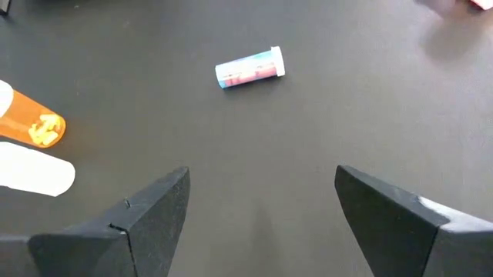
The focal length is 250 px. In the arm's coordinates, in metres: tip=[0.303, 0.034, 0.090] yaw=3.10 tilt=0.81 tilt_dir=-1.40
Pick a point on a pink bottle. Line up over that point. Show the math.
Pink bottle: pixel (249, 68)
Going straight down, the gripper lands at: (285, 211)
Offset right in the picture ≈ -0.023 m
Offset up in the picture ≈ 0.126 m
Picture right, in the arm's axes = (cos(yaw), sin(yaw)) = (cos(3.10), sin(3.10)) = (-0.999, 0.042)
Picture up, in the arm's axes = (-sin(yaw), cos(yaw)) = (-0.042, -0.999)
Move = offset right × picture right + offset up × picture up = -0.023 × (-0.999, 0.042) + 0.126 × (-0.042, -0.999) = (0.018, -0.127) m
Target = tip + move = (0.303, 0.034) + (0.018, -0.127) = (0.321, -0.093) m
Distance to move = √(0.018² + (-0.127)²) = 0.128 m
Lined up before moving (within 0.02 m)? 0.128 ≥ 0.02, so no
